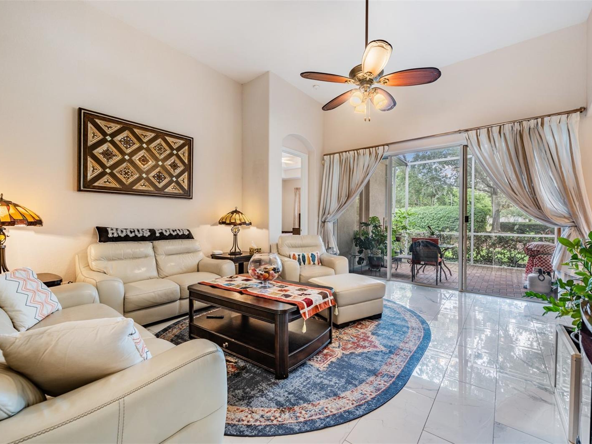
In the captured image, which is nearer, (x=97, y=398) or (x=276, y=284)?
(x=97, y=398)

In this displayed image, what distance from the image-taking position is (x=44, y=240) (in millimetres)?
2875

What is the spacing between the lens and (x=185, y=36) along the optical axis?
11.7 ft

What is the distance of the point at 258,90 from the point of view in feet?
14.6

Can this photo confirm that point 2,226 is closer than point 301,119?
Yes

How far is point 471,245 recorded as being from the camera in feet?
13.0

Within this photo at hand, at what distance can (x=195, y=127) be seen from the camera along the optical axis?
13.5 feet

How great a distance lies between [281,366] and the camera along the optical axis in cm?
189

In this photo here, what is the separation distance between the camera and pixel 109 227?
329cm

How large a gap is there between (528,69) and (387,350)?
3.96m

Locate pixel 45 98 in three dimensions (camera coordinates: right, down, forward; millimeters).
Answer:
(-2531, -1257, 2860)

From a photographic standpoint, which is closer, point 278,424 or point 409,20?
point 278,424

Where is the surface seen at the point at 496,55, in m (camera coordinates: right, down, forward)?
(2.79, -2.31, 3.54)

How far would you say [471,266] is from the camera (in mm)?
3991

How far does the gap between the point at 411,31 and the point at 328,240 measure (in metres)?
3.44

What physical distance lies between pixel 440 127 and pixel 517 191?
4.68 ft

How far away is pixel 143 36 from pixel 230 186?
2237 mm

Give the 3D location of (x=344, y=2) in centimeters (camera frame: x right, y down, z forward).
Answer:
(53, -234, 280)

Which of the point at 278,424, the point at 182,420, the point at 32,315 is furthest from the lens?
the point at 32,315

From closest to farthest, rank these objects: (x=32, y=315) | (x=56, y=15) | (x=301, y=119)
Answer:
(x=32, y=315), (x=56, y=15), (x=301, y=119)

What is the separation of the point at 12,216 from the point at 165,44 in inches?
111

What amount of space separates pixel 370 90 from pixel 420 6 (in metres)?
1.26

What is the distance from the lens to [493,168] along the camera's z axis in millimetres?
3494
